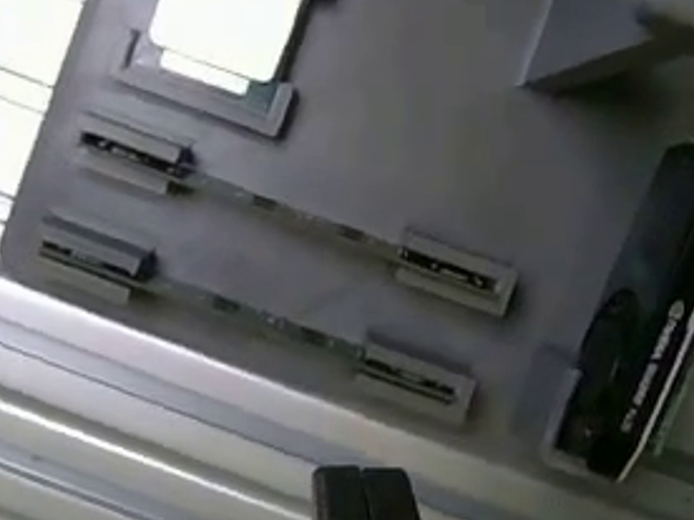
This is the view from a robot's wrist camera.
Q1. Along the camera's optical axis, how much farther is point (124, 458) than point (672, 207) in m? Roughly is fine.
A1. 0.07

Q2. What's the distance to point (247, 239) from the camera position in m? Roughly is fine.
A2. 0.32

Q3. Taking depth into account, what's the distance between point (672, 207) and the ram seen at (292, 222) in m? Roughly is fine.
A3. 0.12

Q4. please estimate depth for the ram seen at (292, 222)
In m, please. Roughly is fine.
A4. 0.32

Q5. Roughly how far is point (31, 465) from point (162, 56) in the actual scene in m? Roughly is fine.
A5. 0.15

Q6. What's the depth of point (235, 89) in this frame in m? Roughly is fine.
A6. 0.31

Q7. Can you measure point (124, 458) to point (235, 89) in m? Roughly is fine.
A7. 0.13

